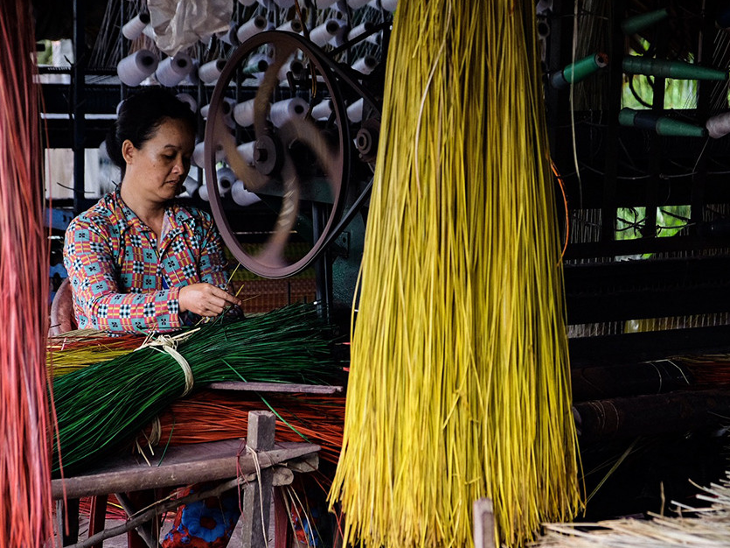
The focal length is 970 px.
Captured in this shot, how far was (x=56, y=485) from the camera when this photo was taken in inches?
67.9

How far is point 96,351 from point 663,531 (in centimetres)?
152

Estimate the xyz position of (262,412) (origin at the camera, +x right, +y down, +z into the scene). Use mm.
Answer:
(-204, 277, 1944)

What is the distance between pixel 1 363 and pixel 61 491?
0.47 meters

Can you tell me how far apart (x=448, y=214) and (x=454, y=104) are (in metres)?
0.17

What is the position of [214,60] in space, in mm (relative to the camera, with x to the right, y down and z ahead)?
(-708, -1003, 4565)

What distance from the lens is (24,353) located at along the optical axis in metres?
1.36

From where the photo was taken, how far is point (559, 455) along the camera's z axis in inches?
63.4

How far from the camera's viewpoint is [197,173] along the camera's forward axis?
5032 millimetres

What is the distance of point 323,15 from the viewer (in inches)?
191

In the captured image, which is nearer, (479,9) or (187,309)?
(479,9)

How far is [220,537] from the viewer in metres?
2.62

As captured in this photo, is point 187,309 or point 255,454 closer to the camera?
point 255,454

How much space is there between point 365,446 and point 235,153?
939 millimetres

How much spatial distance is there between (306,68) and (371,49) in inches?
80.4

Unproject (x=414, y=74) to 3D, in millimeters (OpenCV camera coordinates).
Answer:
(80, -320, 1550)

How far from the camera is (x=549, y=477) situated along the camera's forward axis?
160cm

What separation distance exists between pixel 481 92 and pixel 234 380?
3.01 ft

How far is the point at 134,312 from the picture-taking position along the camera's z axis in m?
2.62

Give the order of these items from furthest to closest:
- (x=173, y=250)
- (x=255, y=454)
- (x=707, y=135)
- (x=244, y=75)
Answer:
(x=244, y=75)
(x=173, y=250)
(x=707, y=135)
(x=255, y=454)

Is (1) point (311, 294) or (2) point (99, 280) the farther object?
(1) point (311, 294)

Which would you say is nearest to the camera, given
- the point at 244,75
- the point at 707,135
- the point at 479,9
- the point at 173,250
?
the point at 479,9

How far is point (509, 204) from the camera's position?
1.55 m
